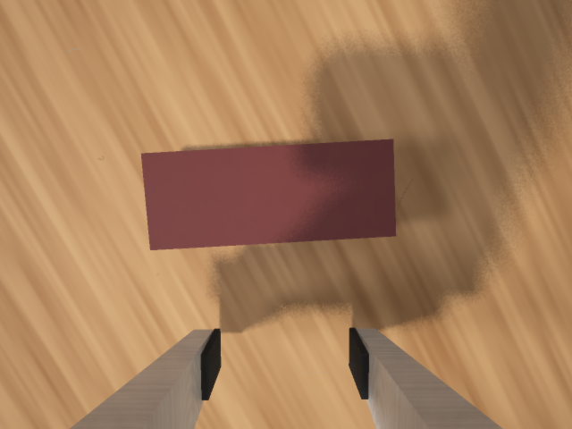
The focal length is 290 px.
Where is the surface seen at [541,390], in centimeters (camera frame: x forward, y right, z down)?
(12.5, 10.9, 7.5)

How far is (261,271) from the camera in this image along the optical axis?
0.120 meters

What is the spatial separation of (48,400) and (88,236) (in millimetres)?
73

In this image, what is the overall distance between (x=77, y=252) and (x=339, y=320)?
111 mm

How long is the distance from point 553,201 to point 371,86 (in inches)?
3.46

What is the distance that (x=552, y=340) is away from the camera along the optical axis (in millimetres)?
124

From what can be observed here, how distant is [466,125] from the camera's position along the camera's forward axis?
11.6 centimetres

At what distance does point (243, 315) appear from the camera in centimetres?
12.2

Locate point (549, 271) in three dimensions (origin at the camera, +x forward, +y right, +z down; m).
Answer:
(0.121, 0.109, 0.023)

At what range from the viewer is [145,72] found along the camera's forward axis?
114 millimetres

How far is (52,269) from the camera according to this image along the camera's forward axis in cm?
12.0

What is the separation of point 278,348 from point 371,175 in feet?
0.264

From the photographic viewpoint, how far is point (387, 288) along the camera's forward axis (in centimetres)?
12.1

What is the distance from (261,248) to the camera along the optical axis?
0.393ft
